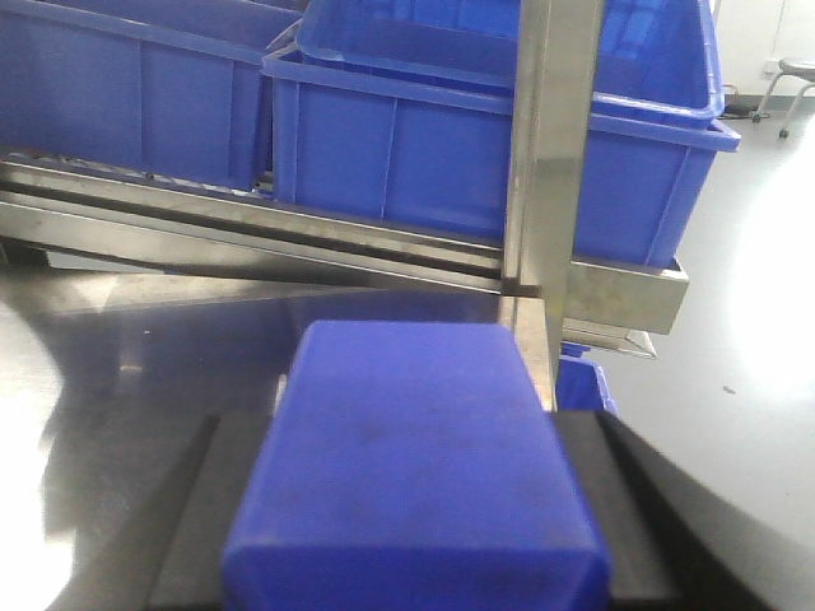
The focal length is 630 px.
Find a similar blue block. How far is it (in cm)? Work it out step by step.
Location: (414, 486)
Edges: (256, 466), (568, 466)
Apparent size = 568 - 256 = 312 px
Physical size ≈ 4.1 cm
Distance from the camera = focal length * physical size / apparent size = 630 * 4.1 / 312 = 8.3 cm
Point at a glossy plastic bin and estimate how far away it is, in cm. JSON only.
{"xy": [150, 85], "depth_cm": 68.3}
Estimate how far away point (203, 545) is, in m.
0.080
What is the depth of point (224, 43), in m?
0.658
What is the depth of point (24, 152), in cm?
72.6
